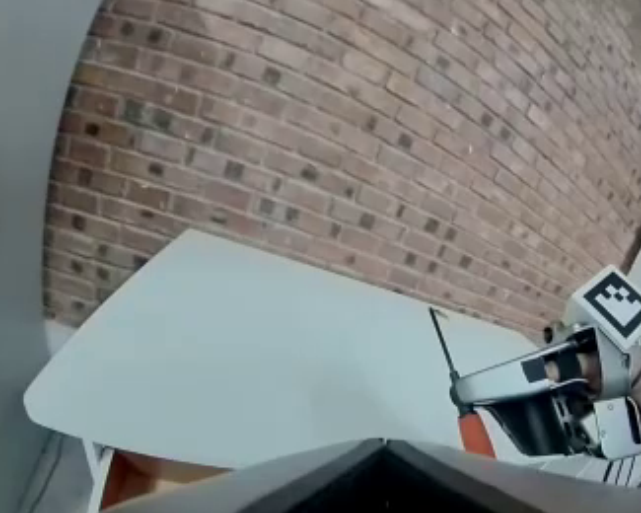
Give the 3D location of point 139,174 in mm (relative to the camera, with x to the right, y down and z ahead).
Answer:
(-445, -204, 702)

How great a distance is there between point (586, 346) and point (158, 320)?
48.0cm

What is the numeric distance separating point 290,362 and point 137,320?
0.693ft

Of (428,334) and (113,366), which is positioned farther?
(428,334)

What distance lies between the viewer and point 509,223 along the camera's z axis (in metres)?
0.876

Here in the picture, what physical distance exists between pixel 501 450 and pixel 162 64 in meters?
1.014

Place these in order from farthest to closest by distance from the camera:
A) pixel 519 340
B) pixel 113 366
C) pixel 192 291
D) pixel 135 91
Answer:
1. pixel 519 340
2. pixel 135 91
3. pixel 192 291
4. pixel 113 366

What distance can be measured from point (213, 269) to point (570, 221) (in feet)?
4.009

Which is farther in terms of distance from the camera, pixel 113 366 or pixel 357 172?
pixel 357 172

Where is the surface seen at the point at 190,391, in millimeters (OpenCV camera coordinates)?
(-142, 138, 294)

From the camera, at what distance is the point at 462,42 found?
68.1 cm

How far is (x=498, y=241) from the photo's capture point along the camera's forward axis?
0.892 meters

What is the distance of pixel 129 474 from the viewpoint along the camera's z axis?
1.108ft

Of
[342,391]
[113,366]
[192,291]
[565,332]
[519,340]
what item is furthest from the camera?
[519,340]

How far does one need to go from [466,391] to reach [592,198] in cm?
123.0

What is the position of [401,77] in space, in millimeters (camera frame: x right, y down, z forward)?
(189, -466, 703)

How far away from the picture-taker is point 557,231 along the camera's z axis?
914 mm

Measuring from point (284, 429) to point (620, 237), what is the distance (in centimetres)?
161.8

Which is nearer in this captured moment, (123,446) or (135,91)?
(123,446)

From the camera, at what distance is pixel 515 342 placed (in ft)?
2.847

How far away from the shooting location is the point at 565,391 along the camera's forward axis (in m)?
0.172

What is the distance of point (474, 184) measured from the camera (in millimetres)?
817

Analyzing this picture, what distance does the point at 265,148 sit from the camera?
72.6 cm
